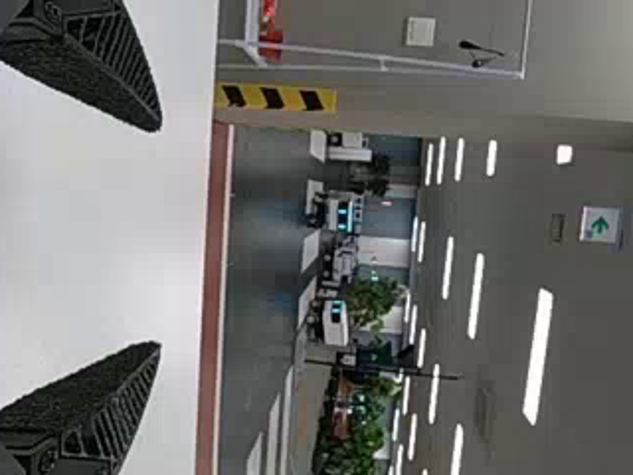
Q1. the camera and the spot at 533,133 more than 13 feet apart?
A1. no

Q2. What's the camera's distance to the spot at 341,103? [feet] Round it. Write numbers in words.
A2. seven feet

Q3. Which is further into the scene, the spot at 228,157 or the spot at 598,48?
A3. the spot at 228,157

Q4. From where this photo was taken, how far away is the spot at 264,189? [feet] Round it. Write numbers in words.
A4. fourteen feet

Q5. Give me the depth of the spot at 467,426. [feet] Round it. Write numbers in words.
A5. twenty feet

